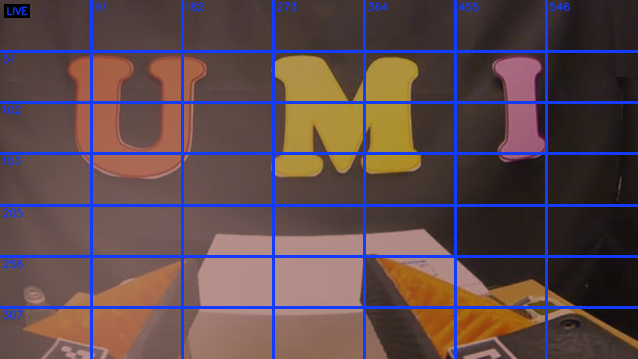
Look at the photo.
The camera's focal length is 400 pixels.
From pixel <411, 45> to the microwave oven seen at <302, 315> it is 67.3 centimetres.
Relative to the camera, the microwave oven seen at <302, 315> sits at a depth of 43.7 centimetres.
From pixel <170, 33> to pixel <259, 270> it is 56.3 centimetres.
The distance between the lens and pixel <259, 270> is 54.4 centimetres.
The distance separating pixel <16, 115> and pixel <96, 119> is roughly 18.9 centimetres.
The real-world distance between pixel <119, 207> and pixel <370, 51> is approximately 66.1 centimetres.
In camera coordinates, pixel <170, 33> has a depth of 71.4 centimetres.
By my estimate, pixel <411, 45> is 80.6 centimetres from the camera.
